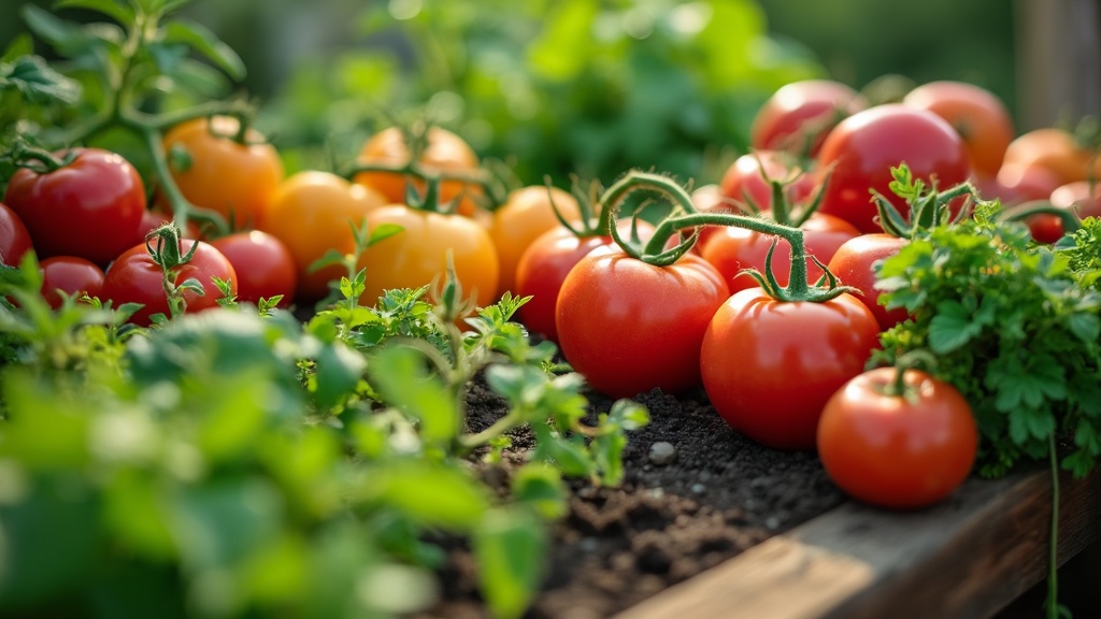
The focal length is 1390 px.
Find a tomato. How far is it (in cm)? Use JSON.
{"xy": [783, 362], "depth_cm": 59.0}
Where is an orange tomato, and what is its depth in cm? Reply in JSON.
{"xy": [429, 254], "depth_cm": 74.0}
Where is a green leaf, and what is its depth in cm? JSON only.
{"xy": [206, 45], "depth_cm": 78.1}
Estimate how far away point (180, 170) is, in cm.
78.8
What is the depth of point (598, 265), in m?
0.654
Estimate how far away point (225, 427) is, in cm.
43.3
